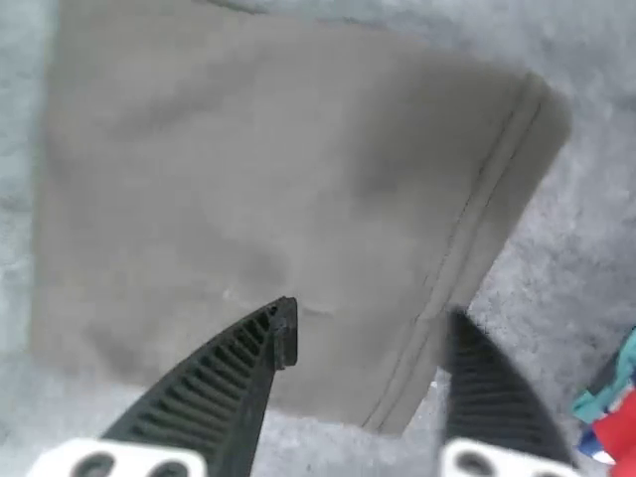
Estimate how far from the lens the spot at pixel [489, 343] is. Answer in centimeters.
It's 10.6 cm away.
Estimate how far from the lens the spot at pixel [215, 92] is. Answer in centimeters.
It's 17.5 cm away.
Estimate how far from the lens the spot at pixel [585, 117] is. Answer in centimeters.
It's 17.4 cm away.
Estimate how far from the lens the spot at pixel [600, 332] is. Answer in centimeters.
It's 20.5 cm away.
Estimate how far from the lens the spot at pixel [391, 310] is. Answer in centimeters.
It's 20.4 cm away.
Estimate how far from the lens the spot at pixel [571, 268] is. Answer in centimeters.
It's 19.5 cm away.
